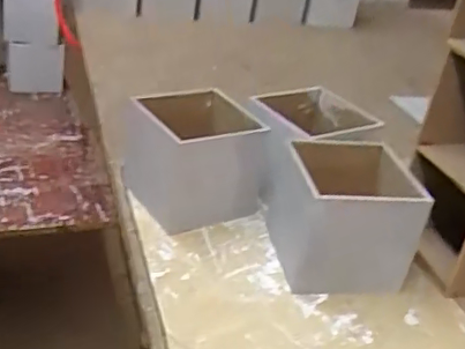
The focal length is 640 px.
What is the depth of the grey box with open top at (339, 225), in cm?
65.0
